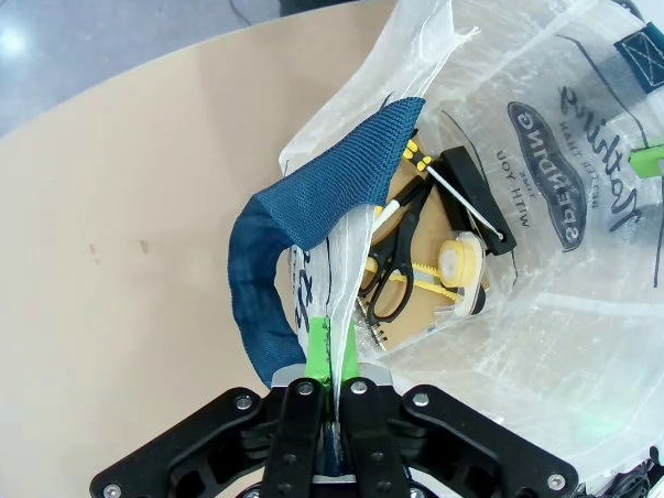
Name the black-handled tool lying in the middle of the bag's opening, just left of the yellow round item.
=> A pair of scissors
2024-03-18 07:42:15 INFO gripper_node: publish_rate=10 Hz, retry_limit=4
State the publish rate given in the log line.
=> The publish rate is 10 Hz.
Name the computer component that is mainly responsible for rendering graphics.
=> The GPU (graphics processing unit)
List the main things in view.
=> In view are a black gripper, a translucent bag with blue straps, scissors, a screwdriver-like tool with a yellow and black handle, a black block-shaped object, a yellow round item in a clear case, a spiral-bound item and a tan tabletop.
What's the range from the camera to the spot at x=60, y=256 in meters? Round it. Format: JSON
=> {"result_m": 0.35}
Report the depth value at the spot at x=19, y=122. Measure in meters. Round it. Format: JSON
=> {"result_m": 1.12}
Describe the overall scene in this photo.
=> A black gripper is holding the edge of a translucent white bag with blue straps and dark printed lettering. The bag is open, showing scissors and other stationery-like items inside. It sits against a pale tan tabletop, with a grey floor visible at the upper left.
